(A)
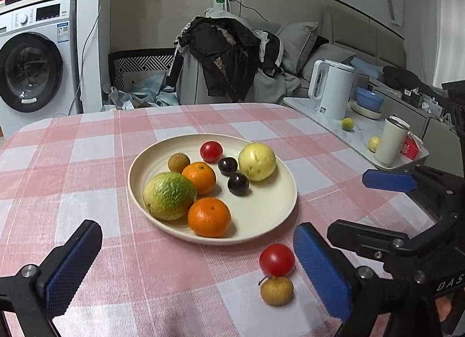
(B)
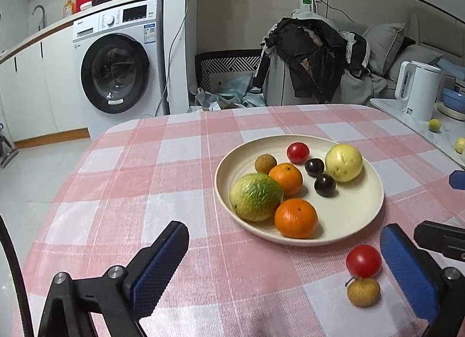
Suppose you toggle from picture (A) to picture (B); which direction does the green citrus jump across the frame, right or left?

right

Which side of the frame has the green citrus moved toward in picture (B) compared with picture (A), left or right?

right

